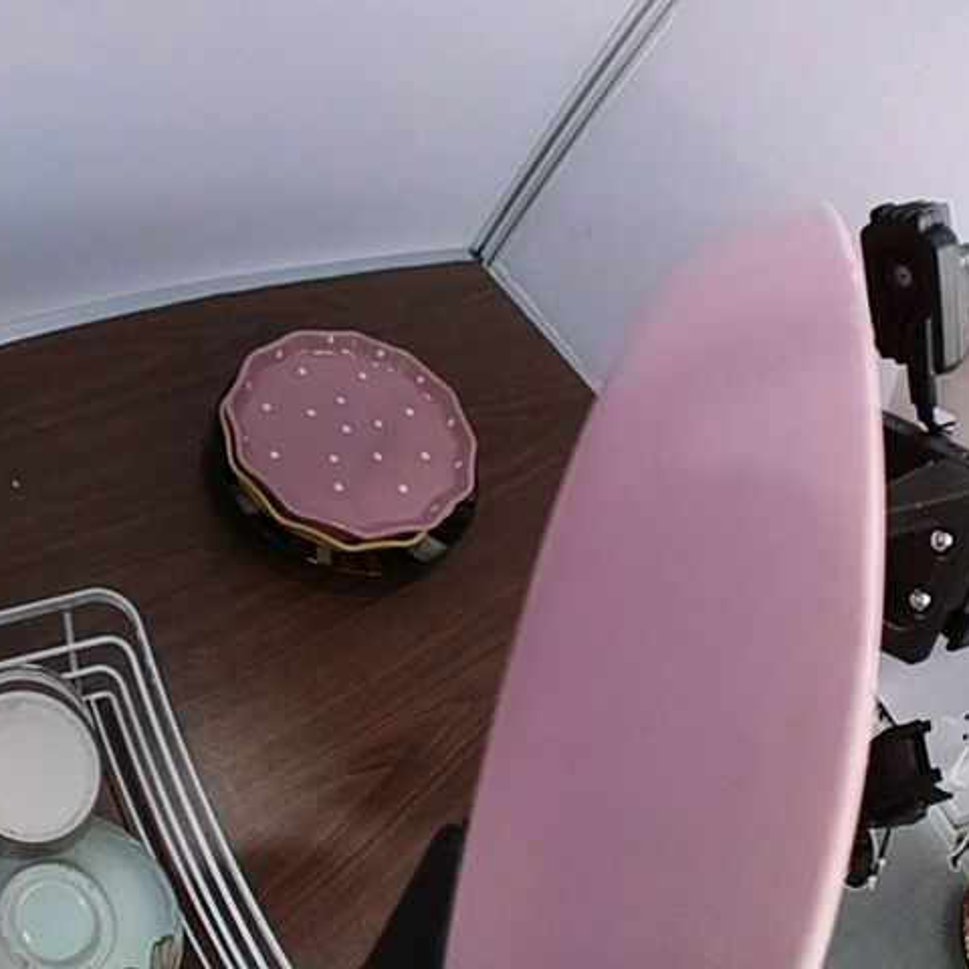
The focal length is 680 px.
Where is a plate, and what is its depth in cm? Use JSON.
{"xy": [362, 443], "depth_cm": 50.2}
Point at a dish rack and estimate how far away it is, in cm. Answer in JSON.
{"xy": [156, 792], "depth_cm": 33.4}
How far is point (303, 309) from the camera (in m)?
0.62
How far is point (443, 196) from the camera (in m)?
0.73
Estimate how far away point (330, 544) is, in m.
0.45
